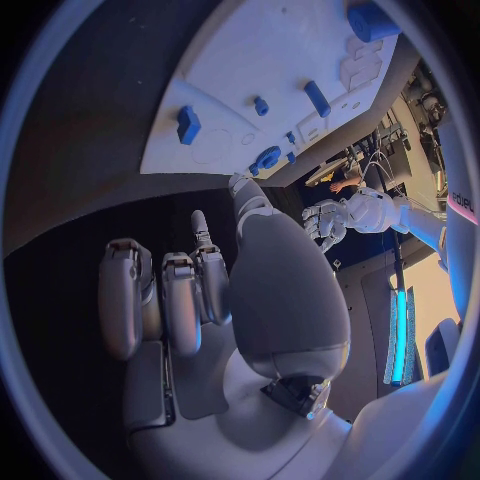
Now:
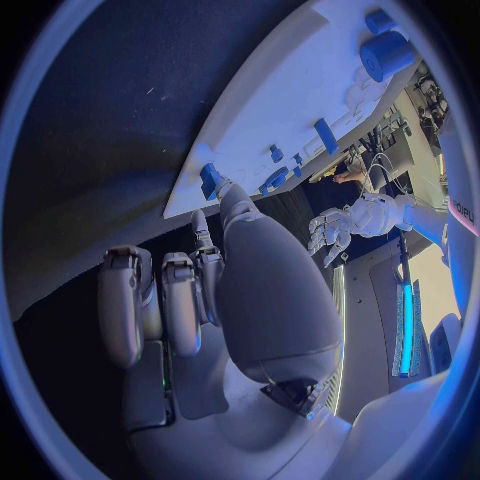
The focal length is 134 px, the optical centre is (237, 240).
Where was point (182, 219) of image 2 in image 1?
[163, 184]
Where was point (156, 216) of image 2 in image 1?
[132, 170]
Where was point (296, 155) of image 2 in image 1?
[289, 133]
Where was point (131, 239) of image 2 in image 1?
[106, 198]
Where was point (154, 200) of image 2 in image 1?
[128, 148]
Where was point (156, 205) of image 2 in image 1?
[131, 156]
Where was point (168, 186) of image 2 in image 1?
[143, 132]
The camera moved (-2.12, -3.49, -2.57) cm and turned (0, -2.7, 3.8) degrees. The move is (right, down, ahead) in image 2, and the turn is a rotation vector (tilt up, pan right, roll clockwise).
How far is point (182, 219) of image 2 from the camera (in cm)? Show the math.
In image 1: (163, 184)
Lens distortion: too large to triangulate
Depth ≈ 22.8 cm
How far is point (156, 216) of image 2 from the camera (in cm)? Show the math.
In image 1: (132, 170)
Lens distortion: too large to triangulate
Depth ≈ 16.4 cm
